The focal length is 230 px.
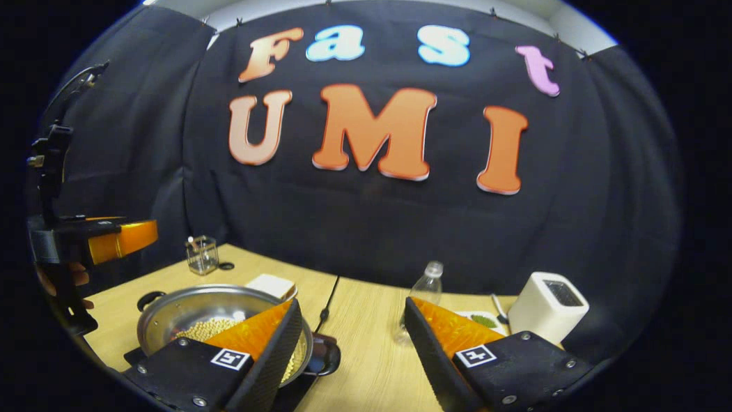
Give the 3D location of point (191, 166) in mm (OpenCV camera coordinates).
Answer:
(-692, -178, 679)

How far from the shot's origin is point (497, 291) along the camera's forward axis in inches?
24.30

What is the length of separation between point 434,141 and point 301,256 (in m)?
0.588

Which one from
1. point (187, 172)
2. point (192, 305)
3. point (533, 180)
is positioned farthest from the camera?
point (187, 172)

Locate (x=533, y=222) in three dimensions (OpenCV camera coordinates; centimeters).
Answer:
(53.8, 6.0, 56.9)

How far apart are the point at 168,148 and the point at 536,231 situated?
141.0 centimetres

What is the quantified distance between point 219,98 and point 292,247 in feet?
2.429

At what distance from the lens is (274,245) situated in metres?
0.732

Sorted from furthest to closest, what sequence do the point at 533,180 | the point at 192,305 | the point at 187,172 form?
1. the point at 187,172
2. the point at 533,180
3. the point at 192,305

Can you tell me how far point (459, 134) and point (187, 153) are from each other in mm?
993

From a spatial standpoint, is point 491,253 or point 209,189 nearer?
point 491,253

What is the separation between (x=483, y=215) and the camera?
0.599 m

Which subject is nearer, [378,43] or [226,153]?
[378,43]

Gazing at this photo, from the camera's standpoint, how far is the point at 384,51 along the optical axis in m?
0.561

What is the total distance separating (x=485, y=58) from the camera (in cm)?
51.6

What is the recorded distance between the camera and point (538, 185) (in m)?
0.547

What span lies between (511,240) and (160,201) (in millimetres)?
1302

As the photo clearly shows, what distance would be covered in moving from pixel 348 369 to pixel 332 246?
44.9cm

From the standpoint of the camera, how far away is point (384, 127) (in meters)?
0.599

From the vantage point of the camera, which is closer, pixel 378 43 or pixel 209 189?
pixel 378 43

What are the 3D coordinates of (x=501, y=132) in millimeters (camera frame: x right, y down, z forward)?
(409, -244, 545)

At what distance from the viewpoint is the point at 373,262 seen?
679mm

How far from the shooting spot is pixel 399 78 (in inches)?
22.45
